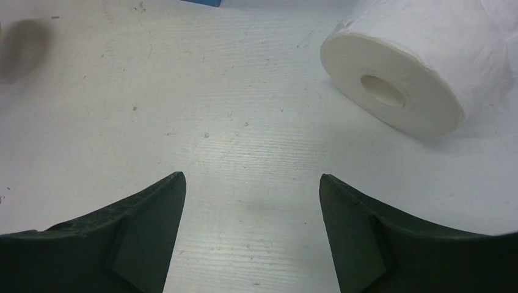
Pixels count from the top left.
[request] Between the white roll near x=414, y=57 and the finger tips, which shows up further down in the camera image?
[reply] the finger tips
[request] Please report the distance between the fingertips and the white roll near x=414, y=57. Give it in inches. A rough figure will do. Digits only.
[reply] 4
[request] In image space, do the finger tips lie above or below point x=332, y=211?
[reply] above
